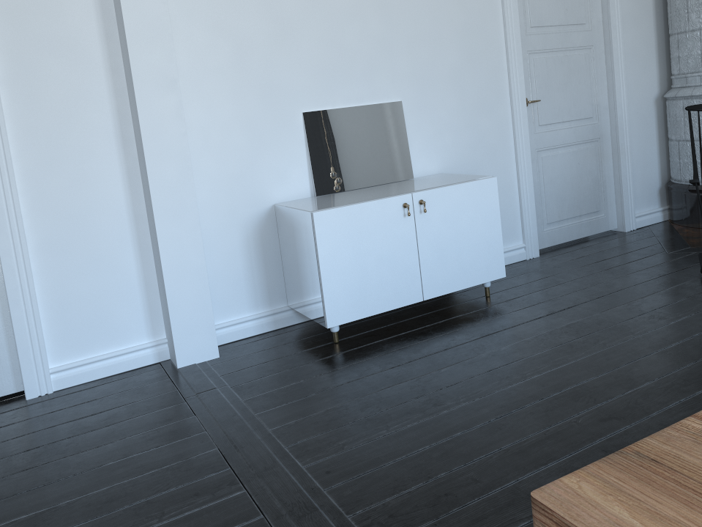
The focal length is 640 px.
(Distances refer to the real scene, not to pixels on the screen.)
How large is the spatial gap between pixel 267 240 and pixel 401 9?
5.53 ft

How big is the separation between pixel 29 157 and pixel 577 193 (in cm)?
379

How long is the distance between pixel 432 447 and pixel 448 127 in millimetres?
2431

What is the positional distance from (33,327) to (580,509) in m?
3.05

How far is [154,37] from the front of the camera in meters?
3.10

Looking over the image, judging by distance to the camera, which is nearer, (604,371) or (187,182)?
(604,371)

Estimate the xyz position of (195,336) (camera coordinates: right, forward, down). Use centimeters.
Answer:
(-81, 346, 38)

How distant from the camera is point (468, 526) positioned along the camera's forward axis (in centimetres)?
197

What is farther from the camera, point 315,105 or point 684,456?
point 315,105

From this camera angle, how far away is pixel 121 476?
2.48 meters

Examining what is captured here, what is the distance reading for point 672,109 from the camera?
496 cm

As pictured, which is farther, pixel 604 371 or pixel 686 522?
pixel 604 371

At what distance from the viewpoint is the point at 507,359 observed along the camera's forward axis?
3.05m

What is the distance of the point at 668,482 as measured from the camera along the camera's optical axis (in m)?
0.85

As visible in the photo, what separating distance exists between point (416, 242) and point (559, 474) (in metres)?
1.67

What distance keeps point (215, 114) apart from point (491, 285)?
2034 mm

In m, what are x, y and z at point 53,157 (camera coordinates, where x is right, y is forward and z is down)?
(-1.48, 3.18, -0.53)

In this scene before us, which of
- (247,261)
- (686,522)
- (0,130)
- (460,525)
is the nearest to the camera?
(686,522)

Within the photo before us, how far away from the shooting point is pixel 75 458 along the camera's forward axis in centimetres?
266

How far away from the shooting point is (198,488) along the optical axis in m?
2.34

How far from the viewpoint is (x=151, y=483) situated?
241 centimetres

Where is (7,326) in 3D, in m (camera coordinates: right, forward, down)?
(-1.70, 3.27, 0.31)

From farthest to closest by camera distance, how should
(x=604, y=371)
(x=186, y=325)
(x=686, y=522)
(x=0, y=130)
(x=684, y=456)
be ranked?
1. (x=186, y=325)
2. (x=0, y=130)
3. (x=604, y=371)
4. (x=684, y=456)
5. (x=686, y=522)
